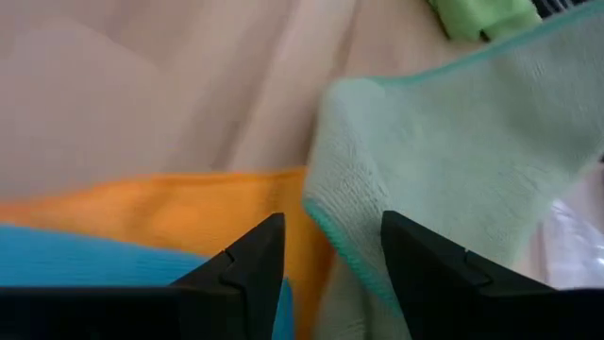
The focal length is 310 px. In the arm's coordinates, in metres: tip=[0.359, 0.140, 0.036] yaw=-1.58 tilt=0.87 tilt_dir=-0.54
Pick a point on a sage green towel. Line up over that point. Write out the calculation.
Sage green towel: at (326, 202)
Going straight down, the gripper lands at: (329, 224)
Gap right in the image ~ -0.001 m
Gap up in the image ~ 0.009 m
Image right, in the arm's axes = (cos(yaw), sin(yaw)) = (cos(-1.58), sin(-1.58)) = (-0.009, -1.000)
Image up, in the arm's axes = (-sin(yaw), cos(yaw)) = (1.000, -0.009)
Move = gap right * image right + gap up * image up = -0.001 * (-0.009, -1.000) + 0.009 * (1.000, -0.009) = (0.009, 0.001) m
New position = tip + move = (0.359, 0.140) + (0.009, 0.001) = (0.368, 0.141) m
Distance to move = sqrt(0.009**2 + 0.001**2) = 0.009 m
Already lined up (within 0.02 m)? 0.009 < 0.02, so yes
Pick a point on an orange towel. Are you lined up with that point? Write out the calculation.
Orange towel: at (190, 212)
Going straight down, the gripper lands at: (329, 224)
Gap right in the image ~ -0.042 m
Gap up in the image ~ 0.008 m
Image right, in the arm's axes = (cos(yaw), sin(yaw)) = (cos(-1.58), sin(-1.58)) = (-0.009, -1.000)
Image up, in the arm's axes = (-sin(yaw), cos(yaw)) = (1.000, -0.009)
Move = gap right * image right + gap up * image up = -0.042 * (-0.009, -1.000) + 0.008 * (1.000, -0.009) = (0.008, 0.042) m
New position = tip + move = (0.359, 0.140) + (0.008, 0.042) = (0.367, 0.182) m
Distance to move = sqrt(0.008**2 + 0.042**2) = 0.043 m
Lined up (within 0.02 m)? 0.043 >= 0.02, so no
